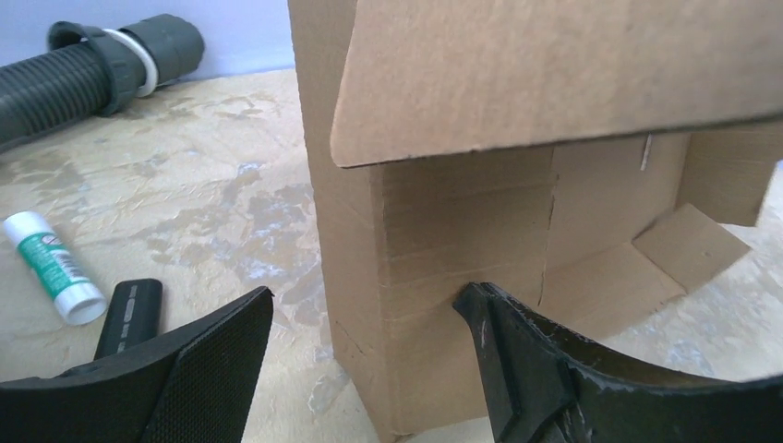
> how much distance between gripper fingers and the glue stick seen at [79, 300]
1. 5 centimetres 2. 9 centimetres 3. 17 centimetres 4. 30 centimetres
3.
